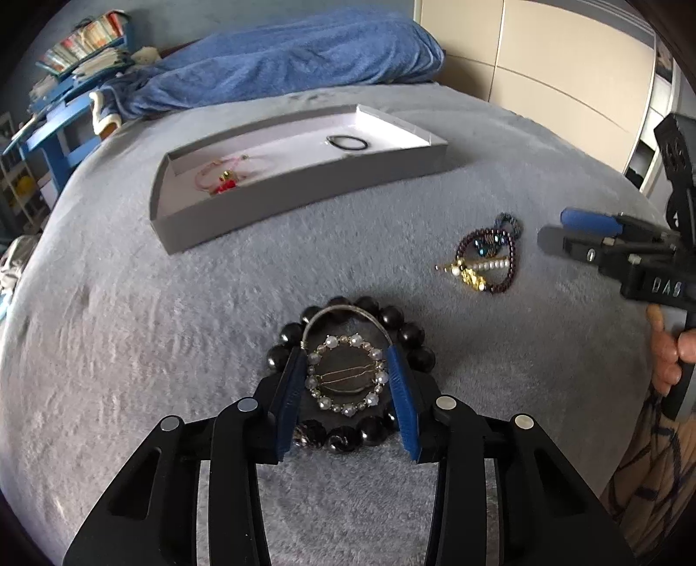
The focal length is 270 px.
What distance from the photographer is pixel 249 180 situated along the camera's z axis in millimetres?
252

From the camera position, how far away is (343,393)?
0.386 feet

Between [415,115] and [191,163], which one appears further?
[415,115]

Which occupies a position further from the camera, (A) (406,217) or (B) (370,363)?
(A) (406,217)

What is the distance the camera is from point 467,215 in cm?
21.6

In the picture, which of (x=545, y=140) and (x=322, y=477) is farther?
(x=545, y=140)

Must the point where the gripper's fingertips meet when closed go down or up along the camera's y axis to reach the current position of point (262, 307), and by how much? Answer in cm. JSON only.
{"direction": "up", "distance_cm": 2.3}

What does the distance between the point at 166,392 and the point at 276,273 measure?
0.331ft

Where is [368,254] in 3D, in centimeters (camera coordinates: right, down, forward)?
(1.4, -2.3, 18.1)

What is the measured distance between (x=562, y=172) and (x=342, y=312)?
485mm

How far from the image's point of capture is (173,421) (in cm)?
6.1

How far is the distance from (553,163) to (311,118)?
442 mm

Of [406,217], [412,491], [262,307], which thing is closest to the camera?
[412,491]

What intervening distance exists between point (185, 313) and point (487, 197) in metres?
0.289

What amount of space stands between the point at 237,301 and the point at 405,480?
0.134 metres

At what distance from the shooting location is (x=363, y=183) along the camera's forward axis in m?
0.230

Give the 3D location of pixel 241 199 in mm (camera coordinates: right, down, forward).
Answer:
(-79, -65, 180)

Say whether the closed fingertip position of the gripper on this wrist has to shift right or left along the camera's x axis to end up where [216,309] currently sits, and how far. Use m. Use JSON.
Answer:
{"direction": "left", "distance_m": 0.081}

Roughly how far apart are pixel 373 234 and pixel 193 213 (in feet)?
0.439

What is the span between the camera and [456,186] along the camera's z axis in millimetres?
251

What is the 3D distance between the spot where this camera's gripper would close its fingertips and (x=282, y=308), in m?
0.049

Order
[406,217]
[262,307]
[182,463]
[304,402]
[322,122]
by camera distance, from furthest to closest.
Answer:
[322,122] > [406,217] > [262,307] > [304,402] > [182,463]

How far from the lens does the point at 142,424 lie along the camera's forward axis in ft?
0.322

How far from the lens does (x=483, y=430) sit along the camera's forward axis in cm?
6.6

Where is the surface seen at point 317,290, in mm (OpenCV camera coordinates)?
(-19, 1, 161)

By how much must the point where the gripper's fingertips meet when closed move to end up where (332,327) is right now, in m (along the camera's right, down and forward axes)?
(-0.008, -0.013, 0.012)

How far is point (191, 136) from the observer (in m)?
0.401
